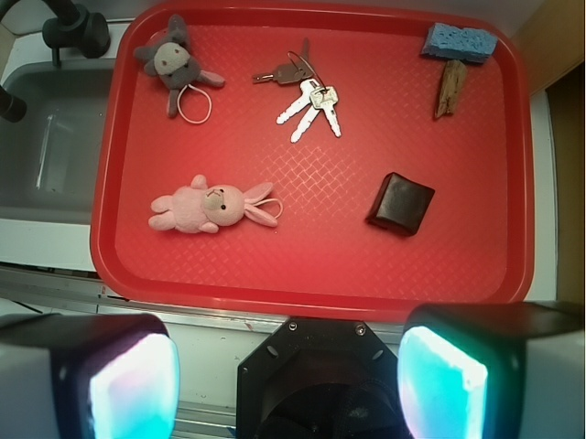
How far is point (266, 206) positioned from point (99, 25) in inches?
10.31

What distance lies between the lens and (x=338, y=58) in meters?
0.296

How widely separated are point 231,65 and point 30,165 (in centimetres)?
24.0

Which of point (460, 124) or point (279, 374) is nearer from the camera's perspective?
point (279, 374)

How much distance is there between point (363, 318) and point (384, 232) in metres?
0.080

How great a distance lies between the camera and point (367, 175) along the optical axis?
0.285m

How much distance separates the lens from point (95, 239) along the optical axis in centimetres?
27.7

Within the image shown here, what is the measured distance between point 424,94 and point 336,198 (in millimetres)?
137

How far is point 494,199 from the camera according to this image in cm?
27.8

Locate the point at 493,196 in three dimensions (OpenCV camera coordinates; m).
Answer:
(0.205, -0.027, 0.278)

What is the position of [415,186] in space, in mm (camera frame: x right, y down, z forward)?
(119, -33, 259)

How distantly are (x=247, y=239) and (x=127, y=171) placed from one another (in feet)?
0.455

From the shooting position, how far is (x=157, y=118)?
0.299 metres

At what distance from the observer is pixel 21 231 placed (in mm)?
299

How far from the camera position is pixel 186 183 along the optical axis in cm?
29.1

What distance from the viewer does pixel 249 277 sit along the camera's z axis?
281 millimetres

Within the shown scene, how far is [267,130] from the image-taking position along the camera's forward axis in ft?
0.959

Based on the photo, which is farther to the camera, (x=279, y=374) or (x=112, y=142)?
(x=112, y=142)

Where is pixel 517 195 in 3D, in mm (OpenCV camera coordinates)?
(226, -27, 271)

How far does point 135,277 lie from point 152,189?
0.282 ft
